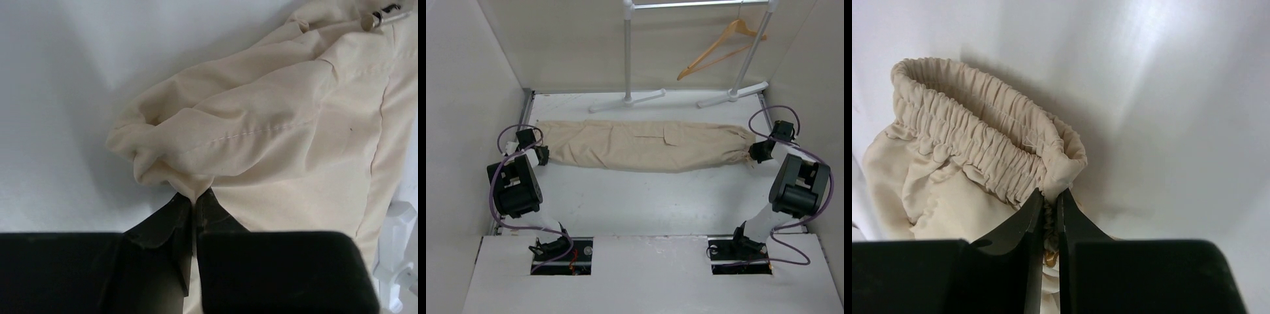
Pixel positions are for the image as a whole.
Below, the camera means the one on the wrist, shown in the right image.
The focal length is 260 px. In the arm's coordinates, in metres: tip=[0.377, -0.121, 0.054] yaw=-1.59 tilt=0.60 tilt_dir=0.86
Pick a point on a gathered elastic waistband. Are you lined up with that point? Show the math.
Gathered elastic waistband: pixel (982, 147)
Spot straight below the gripper: (1073, 170)
Gap right in the picture ≈ -0.044 m
Gap up in the picture ≈ 0.022 m
Picture right, in the arm's axes = (cos(yaw), sin(yaw)) = (cos(-1.59), sin(-1.59)) = (-0.019, -1.000)
Picture up, in the arm's axes = (-sin(yaw), cos(yaw)) = (1.000, -0.019)
Move = gap right × picture right + gap up × picture up = -0.044 × (-0.019, -1.000) + 0.022 × (1.000, -0.019) = (0.023, 0.044) m
New position = tip + move = (0.377, -0.121) + (0.023, 0.044) = (0.400, -0.077) m
Length of the move = √(0.023² + 0.044²) = 0.050 m
Lined up (within 0.02 m)? 0.050 ≥ 0.02, so no
